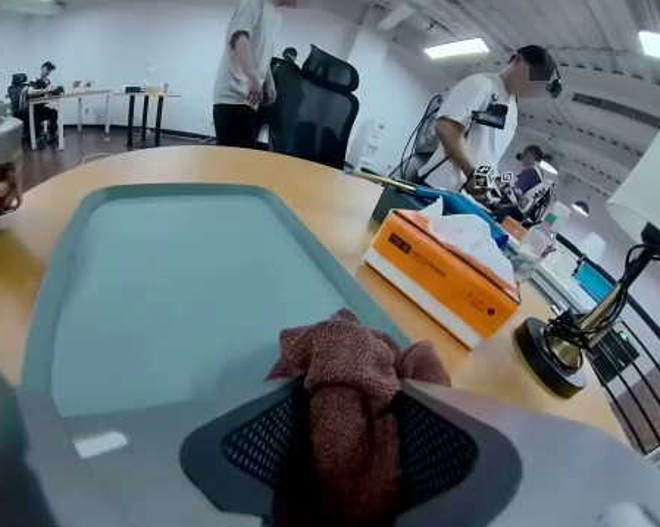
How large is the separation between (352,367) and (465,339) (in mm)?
168

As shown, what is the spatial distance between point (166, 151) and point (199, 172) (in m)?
0.145

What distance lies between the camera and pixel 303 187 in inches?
16.88

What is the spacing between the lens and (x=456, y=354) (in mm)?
182

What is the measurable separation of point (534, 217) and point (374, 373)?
7.728 feet

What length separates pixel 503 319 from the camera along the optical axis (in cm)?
15.7

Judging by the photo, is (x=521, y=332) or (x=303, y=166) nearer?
(x=521, y=332)

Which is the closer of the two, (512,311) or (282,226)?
(512,311)

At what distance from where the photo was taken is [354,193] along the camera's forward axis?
0.511 meters

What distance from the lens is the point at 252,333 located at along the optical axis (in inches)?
5.74

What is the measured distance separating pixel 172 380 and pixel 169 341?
0.089ft

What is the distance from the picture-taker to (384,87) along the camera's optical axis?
3173 mm

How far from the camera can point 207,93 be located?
112.27 inches

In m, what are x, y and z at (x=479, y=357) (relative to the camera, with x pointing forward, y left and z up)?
(0.187, -0.153, -0.097)

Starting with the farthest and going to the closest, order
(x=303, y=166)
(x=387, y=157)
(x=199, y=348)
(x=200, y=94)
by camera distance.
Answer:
(x=387, y=157)
(x=200, y=94)
(x=303, y=166)
(x=199, y=348)

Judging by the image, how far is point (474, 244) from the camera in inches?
7.30

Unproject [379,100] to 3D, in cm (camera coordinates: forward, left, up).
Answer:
(329.9, -80.4, 283.5)

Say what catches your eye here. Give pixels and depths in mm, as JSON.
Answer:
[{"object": "tray", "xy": [165, 285], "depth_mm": 152}, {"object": "cloth", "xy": [344, 373], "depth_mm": 77}]
